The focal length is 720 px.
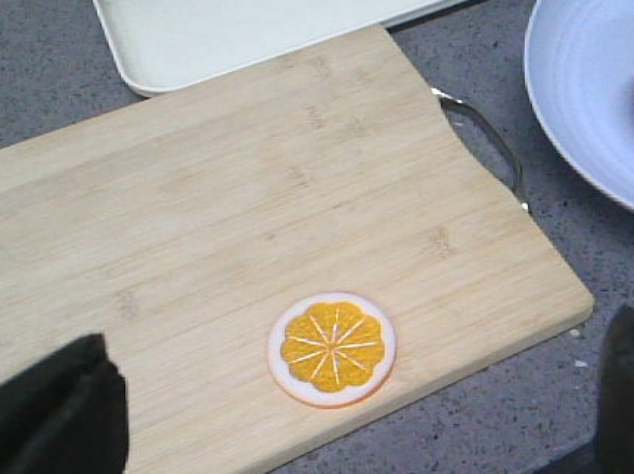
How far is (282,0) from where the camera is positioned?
515 millimetres

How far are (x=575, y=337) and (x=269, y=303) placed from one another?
0.479 ft

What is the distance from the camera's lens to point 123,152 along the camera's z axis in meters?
0.423

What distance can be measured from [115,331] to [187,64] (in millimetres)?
207

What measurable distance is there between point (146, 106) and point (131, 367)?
17.3 centimetres

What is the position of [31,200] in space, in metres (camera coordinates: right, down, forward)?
(-0.153, -0.020, 0.408)

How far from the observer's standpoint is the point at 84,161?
1.385 ft

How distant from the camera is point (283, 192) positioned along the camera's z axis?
1.281 feet

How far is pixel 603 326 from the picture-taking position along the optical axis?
0.333m

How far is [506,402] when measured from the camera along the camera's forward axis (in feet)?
1.043

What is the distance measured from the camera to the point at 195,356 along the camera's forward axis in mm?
338

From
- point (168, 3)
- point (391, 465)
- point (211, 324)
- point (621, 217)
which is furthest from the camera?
point (168, 3)

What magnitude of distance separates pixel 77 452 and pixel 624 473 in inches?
2.72

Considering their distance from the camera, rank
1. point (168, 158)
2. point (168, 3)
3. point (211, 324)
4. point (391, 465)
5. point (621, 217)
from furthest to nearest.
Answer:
point (168, 3) > point (168, 158) > point (621, 217) > point (211, 324) > point (391, 465)

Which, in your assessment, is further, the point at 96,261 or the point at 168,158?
the point at 168,158

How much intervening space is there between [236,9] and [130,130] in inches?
5.42

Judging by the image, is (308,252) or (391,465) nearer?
(391,465)

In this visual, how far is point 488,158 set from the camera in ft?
1.337

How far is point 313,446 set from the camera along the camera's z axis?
0.315 m

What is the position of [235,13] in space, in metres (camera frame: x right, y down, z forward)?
(-0.056, -0.155, 0.511)

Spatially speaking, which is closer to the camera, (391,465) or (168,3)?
(391,465)

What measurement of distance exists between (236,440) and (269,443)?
0.014m

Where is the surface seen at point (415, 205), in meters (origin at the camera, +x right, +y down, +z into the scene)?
(0.051, -0.017, 0.374)
